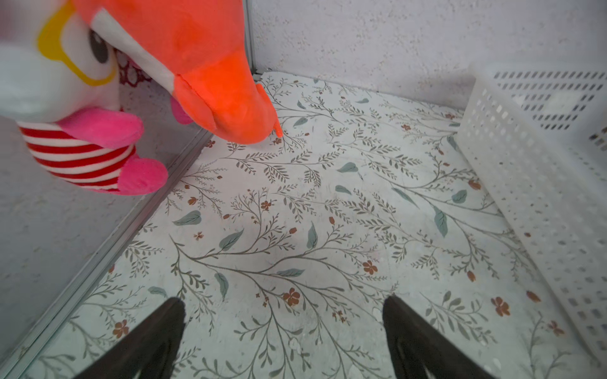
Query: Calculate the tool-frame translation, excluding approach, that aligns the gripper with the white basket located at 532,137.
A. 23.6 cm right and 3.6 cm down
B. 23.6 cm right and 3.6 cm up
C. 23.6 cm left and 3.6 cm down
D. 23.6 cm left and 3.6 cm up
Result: B
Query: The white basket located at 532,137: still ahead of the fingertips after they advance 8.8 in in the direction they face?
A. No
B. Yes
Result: A
